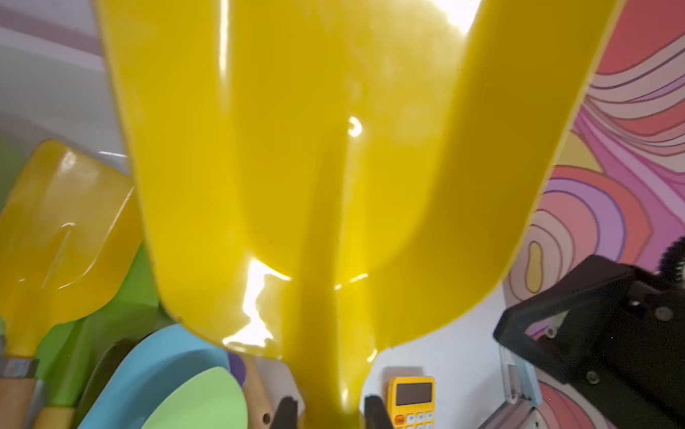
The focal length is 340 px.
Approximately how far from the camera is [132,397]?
0.576 feet

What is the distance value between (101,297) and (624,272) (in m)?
0.28

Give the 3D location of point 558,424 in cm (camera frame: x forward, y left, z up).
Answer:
(64.6, -40.1, -36.7)

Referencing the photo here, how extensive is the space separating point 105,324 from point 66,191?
0.242 feet

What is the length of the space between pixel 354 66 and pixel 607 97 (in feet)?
2.36

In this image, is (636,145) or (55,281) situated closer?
(55,281)

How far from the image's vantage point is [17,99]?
0.16 meters

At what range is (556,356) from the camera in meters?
0.18

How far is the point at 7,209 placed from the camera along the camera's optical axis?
15.7cm

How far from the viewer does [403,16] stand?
0.06 metres

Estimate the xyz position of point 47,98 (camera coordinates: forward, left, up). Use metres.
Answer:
(0.168, 0.151, 0.055)

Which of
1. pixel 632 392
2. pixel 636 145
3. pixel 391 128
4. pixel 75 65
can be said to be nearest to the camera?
pixel 391 128

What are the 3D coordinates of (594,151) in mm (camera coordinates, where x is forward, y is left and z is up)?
(617, -434, 100)

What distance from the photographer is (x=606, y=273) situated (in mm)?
178

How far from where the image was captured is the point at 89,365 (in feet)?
0.59

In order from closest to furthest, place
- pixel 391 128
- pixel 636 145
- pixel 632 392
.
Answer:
pixel 391 128
pixel 632 392
pixel 636 145

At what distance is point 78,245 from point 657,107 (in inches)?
29.92

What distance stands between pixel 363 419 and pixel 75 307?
0.596 ft

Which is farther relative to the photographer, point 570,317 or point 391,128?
point 570,317

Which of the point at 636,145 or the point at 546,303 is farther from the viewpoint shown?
the point at 636,145

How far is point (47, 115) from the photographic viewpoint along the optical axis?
0.18 meters

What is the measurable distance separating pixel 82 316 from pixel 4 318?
32 mm

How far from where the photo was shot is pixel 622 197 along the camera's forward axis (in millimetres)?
593
